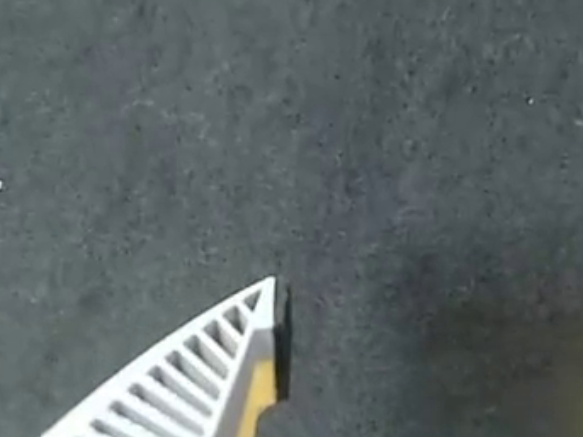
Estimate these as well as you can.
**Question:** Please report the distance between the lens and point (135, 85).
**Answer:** 6.8 inches

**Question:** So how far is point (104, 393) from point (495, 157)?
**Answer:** 3.3 inches

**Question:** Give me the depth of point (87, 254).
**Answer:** 6.7 inches

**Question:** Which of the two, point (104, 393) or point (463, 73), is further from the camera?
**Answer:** point (463, 73)

